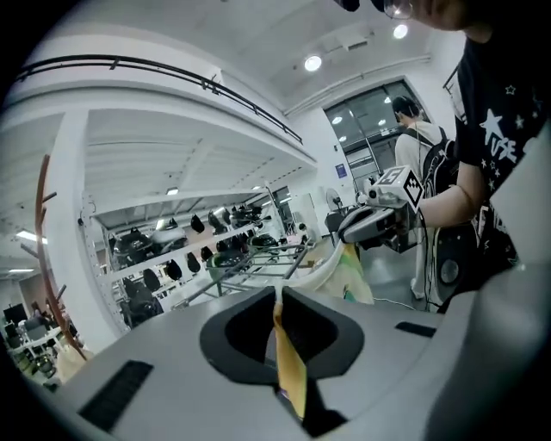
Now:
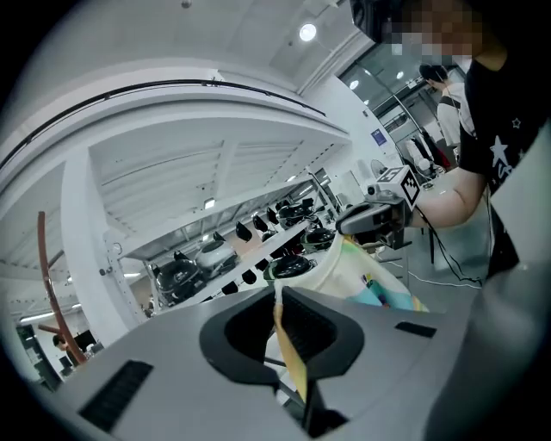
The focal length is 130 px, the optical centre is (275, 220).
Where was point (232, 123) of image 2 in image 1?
[213, 128]
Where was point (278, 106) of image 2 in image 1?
[260, 125]
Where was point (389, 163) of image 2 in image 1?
[344, 193]
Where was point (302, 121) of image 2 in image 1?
[276, 141]
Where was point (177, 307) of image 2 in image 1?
[129, 268]
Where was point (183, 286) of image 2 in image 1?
[138, 252]
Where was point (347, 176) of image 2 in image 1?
[305, 197]
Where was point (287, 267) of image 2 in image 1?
[228, 259]
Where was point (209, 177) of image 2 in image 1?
[179, 167]
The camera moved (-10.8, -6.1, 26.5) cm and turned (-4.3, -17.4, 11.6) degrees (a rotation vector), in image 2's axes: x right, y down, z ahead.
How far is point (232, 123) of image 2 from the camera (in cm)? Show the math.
Same point in image 1: (213, 128)
Lens distortion: too large to triangulate
Estimated depth ≈ 119.0 cm
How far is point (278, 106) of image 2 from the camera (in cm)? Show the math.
Same point in image 1: (260, 125)
Lens distortion: too large to triangulate
Estimated depth ≈ 155.4 cm
